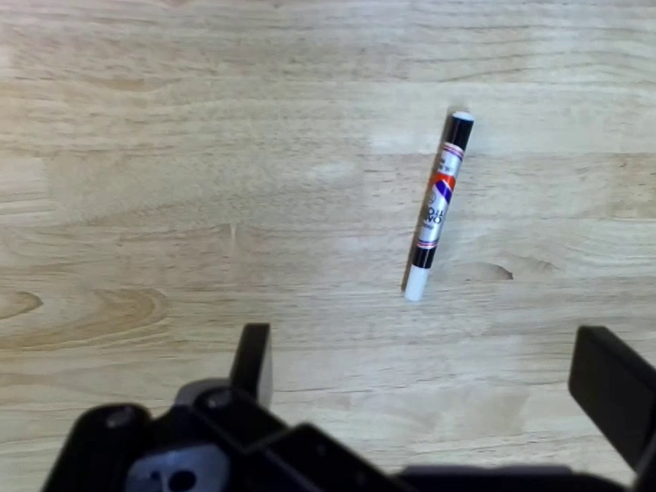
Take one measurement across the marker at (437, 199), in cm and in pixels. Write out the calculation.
True size ~ 14.7 cm
Edge pixels: (410, 301), (462, 110)
Size in the image = sqrt((462 - 410)**2 + (301 - 110)**2) = 198 px
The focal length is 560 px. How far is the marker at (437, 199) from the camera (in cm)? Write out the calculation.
Distance from the camera = focal length * true size / size in the image = 560 * 14.7 / 198 = 41.6 cm
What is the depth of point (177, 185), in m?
0.409
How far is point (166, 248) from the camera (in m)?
0.425
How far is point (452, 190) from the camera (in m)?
0.415
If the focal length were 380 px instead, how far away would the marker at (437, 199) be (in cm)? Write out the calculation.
Distance from the camera = focal length * true size / size in the image = 380 * 14.7 / 198 = 28.2 cm
